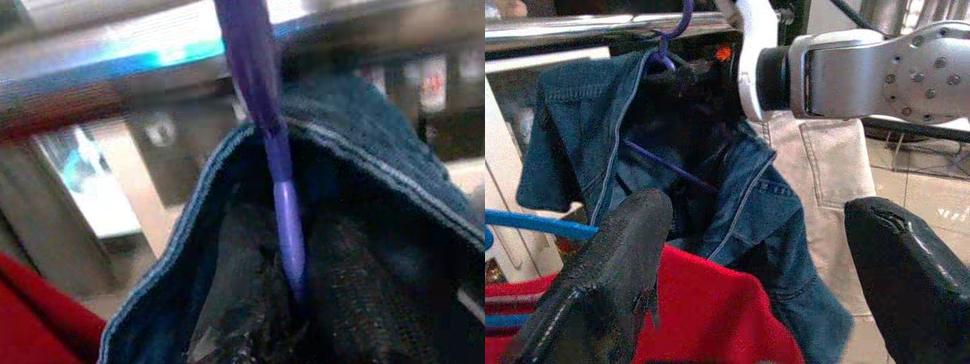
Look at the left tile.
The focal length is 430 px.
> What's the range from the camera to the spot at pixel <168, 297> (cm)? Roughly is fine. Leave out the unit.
10
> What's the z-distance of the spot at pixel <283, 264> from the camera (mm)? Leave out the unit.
72
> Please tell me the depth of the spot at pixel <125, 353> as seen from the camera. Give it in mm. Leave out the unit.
101
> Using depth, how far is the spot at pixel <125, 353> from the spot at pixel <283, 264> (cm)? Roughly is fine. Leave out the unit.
5
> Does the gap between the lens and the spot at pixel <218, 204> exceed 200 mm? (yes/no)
no
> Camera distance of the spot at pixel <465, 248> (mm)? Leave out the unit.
81
